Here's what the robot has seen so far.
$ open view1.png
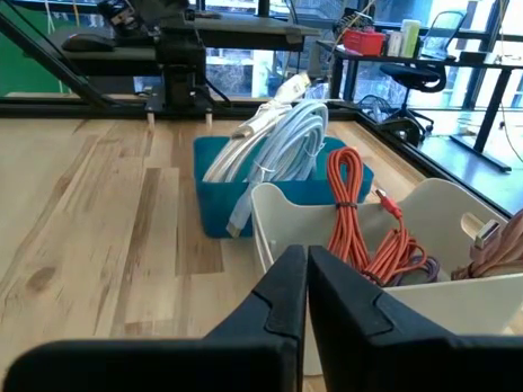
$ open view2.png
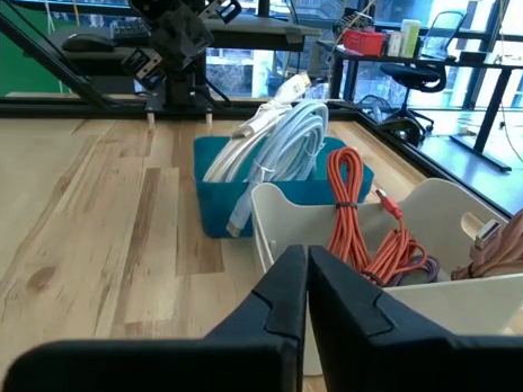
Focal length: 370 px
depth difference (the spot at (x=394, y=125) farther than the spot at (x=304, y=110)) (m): 0.330
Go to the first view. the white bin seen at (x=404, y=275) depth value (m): 0.304
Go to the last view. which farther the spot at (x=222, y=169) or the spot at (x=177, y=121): spot at (x=177, y=121)
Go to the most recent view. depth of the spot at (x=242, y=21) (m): 1.133
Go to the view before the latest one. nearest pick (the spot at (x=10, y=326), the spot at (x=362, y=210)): spot at (x=10, y=326)
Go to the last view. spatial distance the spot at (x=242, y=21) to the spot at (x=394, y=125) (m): 0.682
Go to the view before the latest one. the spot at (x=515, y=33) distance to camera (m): 4.025
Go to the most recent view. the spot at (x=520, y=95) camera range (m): 4.345
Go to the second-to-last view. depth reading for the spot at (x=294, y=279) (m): 0.080
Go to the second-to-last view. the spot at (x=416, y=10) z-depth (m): 3.624
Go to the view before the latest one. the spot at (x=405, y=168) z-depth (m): 0.576
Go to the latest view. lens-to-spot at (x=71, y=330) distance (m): 0.270
